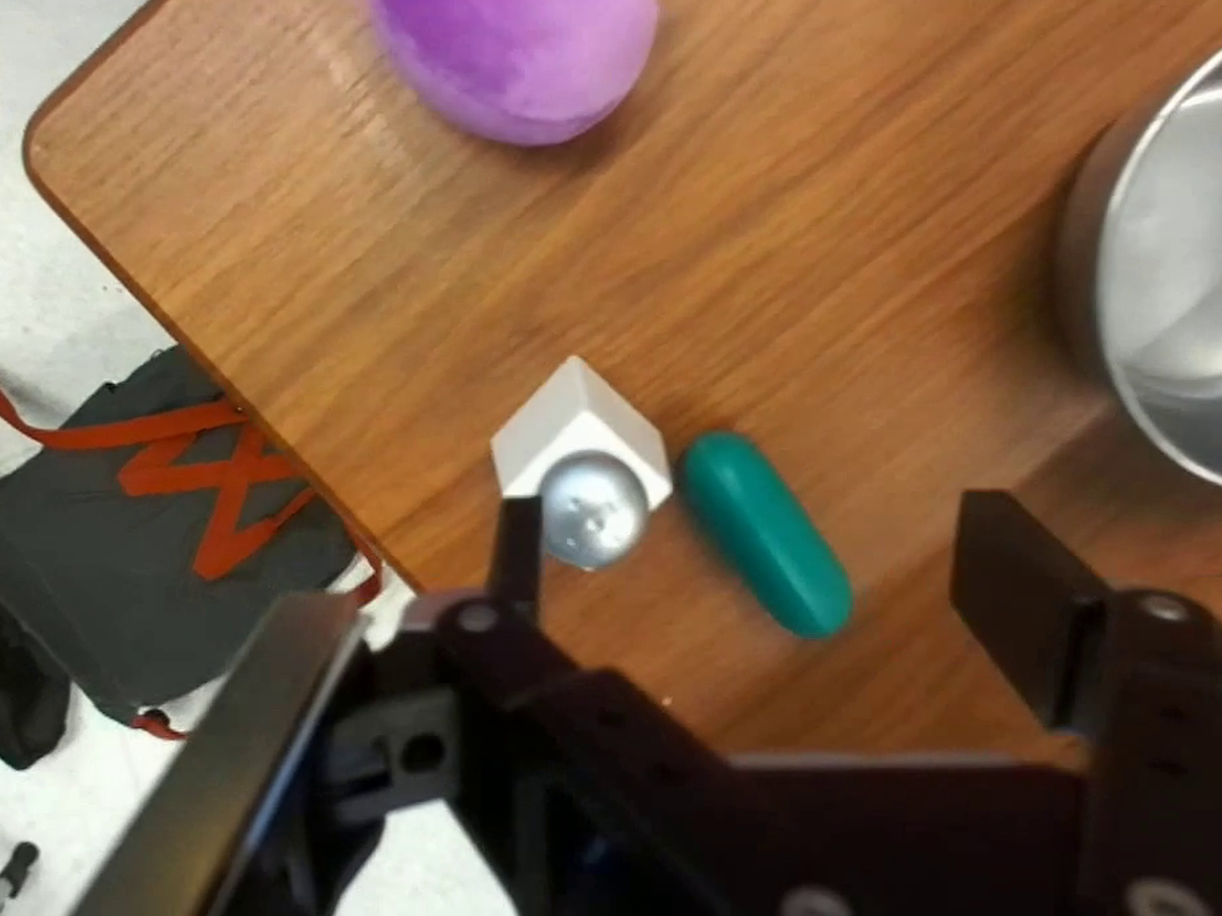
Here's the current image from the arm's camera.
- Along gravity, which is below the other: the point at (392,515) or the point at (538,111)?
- The point at (392,515).
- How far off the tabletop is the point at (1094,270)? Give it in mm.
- 39mm.
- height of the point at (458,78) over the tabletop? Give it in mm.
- 49mm.
